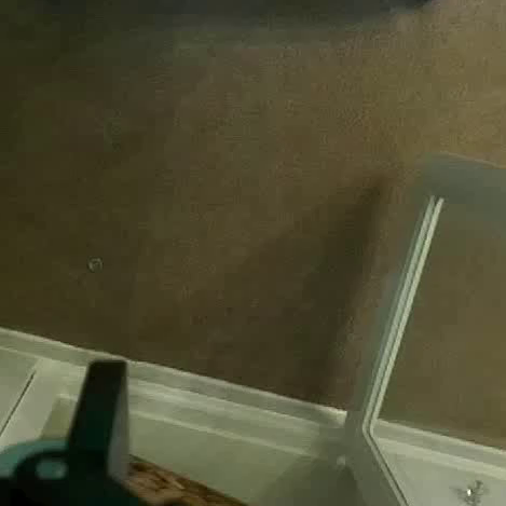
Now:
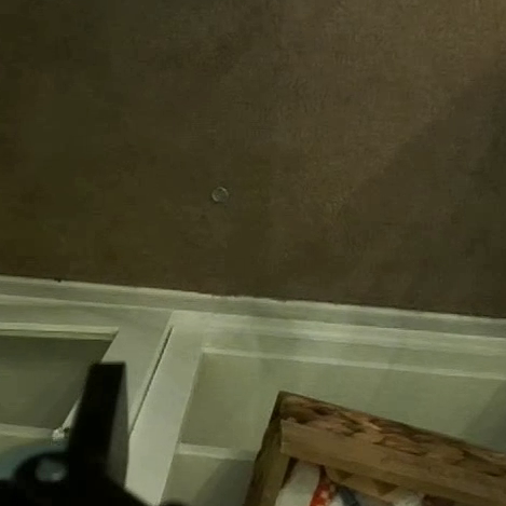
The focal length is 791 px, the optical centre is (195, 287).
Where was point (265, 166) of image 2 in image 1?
[138, 247]
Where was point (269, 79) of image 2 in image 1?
[151, 177]
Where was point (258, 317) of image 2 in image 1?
hidden
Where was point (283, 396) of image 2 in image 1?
hidden
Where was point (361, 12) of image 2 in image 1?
[234, 139]
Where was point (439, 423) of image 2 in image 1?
[245, 483]
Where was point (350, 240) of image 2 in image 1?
[198, 319]
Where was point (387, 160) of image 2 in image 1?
[238, 260]
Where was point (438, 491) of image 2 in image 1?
out of view
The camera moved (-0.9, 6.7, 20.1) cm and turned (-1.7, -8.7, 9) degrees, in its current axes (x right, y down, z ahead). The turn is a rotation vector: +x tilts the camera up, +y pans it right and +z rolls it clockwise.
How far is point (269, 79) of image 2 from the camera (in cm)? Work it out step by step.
Same point in image 1: (151, 177)
Lens distortion: small
With the camera's turn undone = (151, 177) rotated by (1.7, 8.7, -9) degrees = (252, 152)
Disparity in y = 152 - 79 = 73 px
Pixels from centre = 152 - 287 = -135 px
Depth = (focal length * move down - pixels from centre * move ahead) / disparity = (791 * 6.7 - (-135) * 20.1) / 73 = (5299.7 - (-2713.5)) / 73 = 8013.2 / 73 = 109.8 cm
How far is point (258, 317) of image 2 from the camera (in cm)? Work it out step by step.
Same point in image 1: hidden, so can't triangulate
Depth ≈ 115.5 cm
